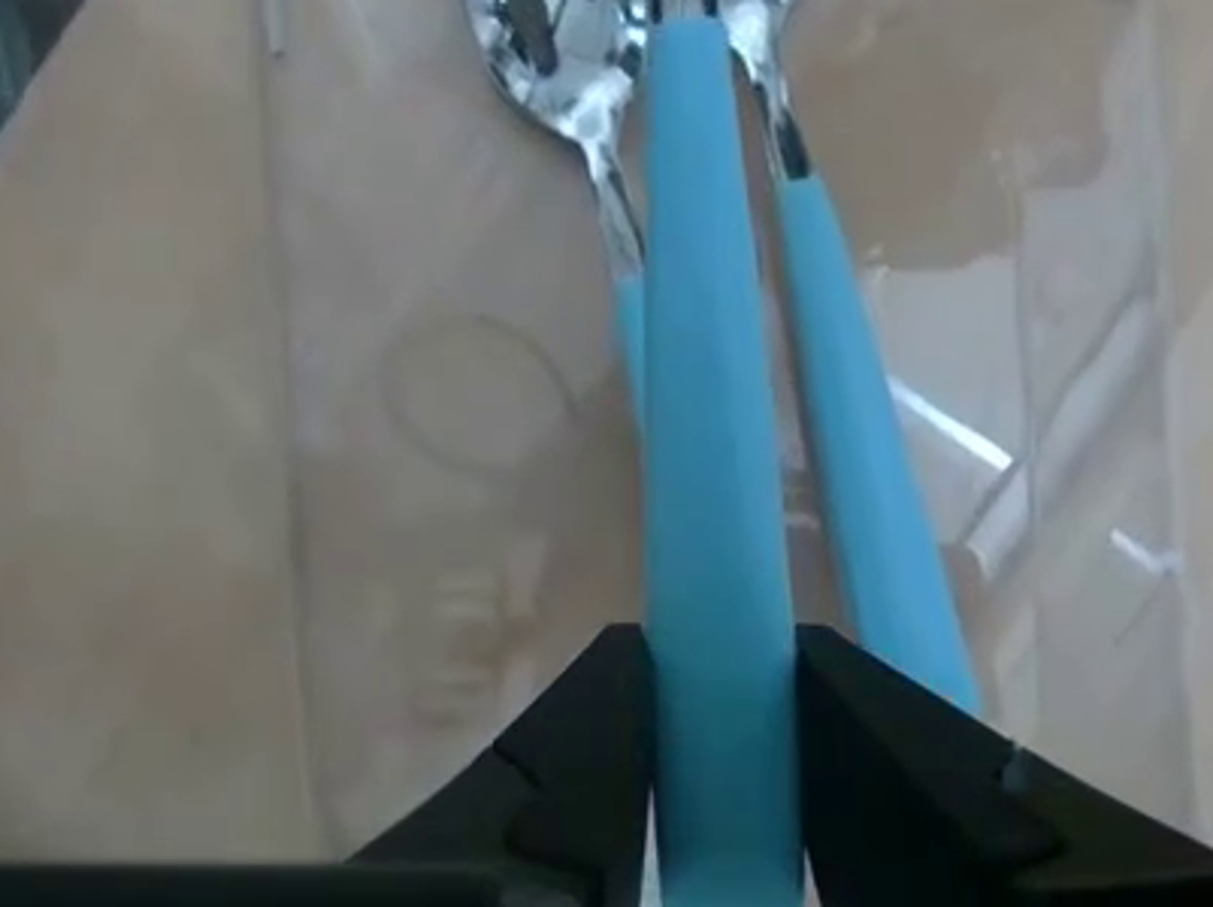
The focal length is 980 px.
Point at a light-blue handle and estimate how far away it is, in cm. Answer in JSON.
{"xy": [712, 461], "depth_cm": 9.6}
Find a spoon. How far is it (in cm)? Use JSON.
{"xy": [558, 1], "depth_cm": 15.7}
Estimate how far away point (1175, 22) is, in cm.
16.1
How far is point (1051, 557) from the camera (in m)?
0.162
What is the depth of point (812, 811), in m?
0.093
